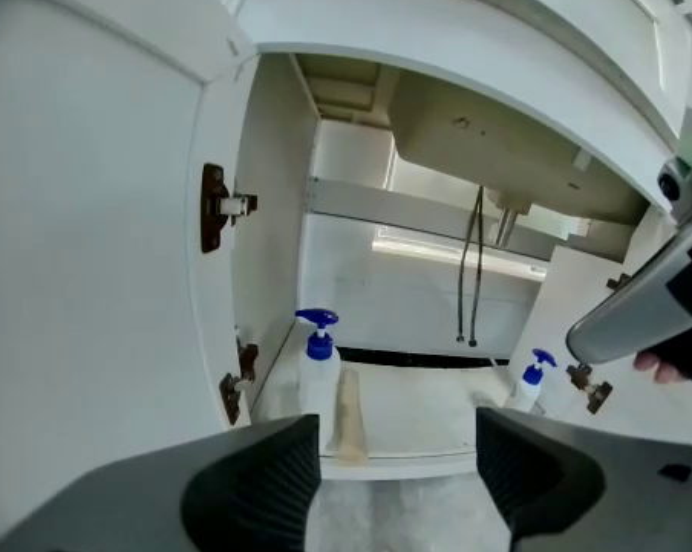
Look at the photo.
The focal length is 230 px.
From the viewpoint, the spot at pixel (357, 201) is farther than the spot at pixel (212, 364) by approximately 385 mm.
The brownish strip at (352, 421) and the spot at pixel (212, 364) sit about 232 mm from each other.
The real-world distance between the spot at pixel (218, 424) and the spot at pixel (357, 201) is approximately 520 mm.
The distance from the spot at pixel (227, 243) to the spot at pixel (536, 245) is 758 mm.
The camera sees the brownish strip at (352, 421) at a depth of 315 mm.
With the spot at pixel (227, 243) set to zero depth, the spot at pixel (461, 146) sits at 77 mm.
Measured from the camera, the spot at pixel (536, 245) is 549 mm away.
